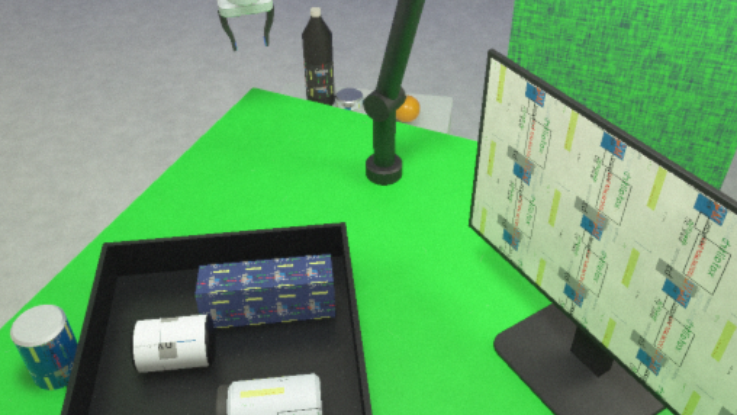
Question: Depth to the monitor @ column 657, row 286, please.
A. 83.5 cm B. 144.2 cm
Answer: A.

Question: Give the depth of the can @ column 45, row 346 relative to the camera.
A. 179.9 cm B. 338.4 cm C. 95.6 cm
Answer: C.

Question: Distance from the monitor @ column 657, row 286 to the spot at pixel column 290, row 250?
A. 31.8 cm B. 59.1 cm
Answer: B.

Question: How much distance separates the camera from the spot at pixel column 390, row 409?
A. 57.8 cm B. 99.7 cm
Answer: B.

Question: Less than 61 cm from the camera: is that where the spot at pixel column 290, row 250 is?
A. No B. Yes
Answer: A.

